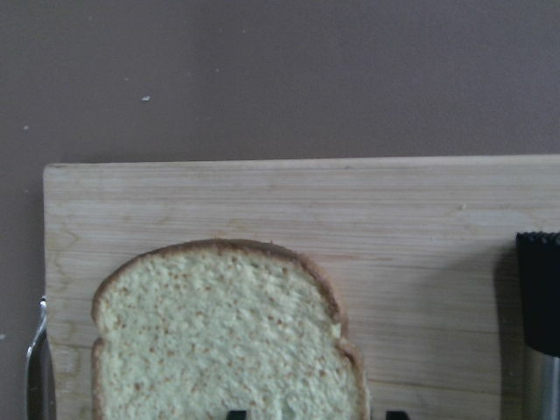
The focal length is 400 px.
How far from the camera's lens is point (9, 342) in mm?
220

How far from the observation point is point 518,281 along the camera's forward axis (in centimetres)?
14.5

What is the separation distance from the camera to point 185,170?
176 millimetres

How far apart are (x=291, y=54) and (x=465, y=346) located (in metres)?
0.139

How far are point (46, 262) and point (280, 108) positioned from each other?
0.132 m

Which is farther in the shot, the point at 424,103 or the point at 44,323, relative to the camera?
the point at 44,323

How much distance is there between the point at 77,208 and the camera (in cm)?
18.9

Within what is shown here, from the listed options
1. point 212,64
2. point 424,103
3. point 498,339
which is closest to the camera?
point 498,339

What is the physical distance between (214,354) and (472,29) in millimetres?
165

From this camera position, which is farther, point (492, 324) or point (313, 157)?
point (313, 157)

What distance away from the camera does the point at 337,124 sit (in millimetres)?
177

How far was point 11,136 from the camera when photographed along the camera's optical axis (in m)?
0.218

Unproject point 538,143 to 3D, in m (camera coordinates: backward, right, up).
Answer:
(-0.158, 0.101, 0.025)

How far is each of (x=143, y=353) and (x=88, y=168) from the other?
0.087 m

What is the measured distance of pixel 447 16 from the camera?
166 millimetres

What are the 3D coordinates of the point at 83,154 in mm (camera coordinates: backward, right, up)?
(-208, -101, 28)

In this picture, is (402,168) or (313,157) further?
(313,157)

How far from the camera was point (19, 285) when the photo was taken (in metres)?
0.218

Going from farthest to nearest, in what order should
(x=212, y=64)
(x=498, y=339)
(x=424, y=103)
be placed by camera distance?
(x=212, y=64)
(x=424, y=103)
(x=498, y=339)

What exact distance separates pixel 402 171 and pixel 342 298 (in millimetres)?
55

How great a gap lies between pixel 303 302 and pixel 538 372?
7.7cm

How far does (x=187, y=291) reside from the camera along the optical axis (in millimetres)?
156

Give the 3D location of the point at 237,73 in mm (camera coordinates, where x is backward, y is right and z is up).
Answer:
(-188, -20, 63)
